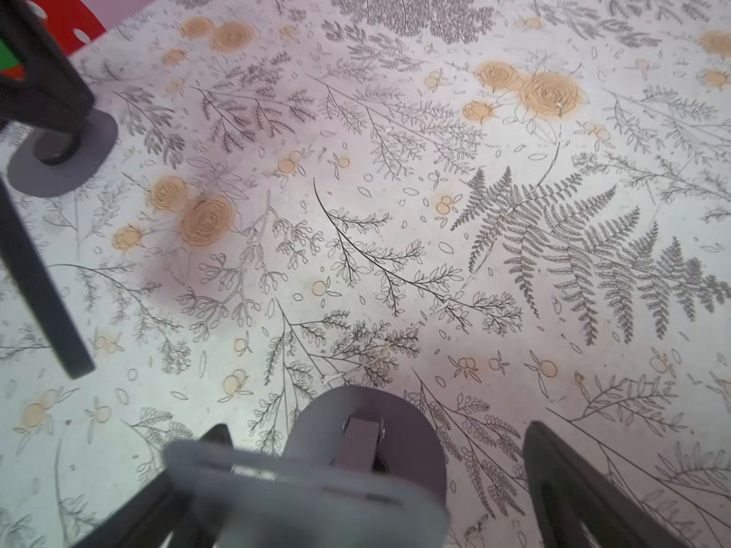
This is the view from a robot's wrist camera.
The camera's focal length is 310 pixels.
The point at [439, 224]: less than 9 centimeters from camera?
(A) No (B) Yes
(A) No
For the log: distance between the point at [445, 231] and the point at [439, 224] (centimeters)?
0.6 centimeters
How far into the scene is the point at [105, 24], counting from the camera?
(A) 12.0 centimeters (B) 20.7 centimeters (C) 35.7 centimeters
(C) 35.7 centimeters
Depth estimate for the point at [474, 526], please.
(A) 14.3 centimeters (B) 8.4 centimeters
(A) 14.3 centimeters
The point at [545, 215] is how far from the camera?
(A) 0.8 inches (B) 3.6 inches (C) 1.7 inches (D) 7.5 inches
(D) 7.5 inches
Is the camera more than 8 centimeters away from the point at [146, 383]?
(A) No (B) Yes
(B) Yes
